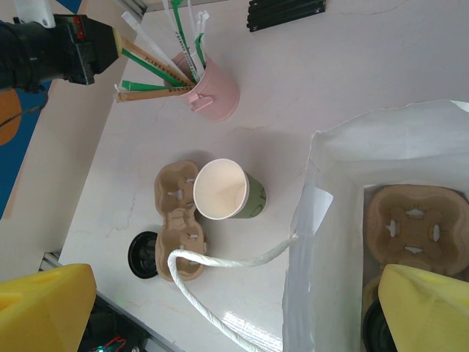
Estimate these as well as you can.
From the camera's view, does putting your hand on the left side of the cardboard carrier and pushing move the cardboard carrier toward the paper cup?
No.
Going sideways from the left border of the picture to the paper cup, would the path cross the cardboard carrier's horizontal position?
No.
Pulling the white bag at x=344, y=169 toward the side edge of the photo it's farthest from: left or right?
Left.
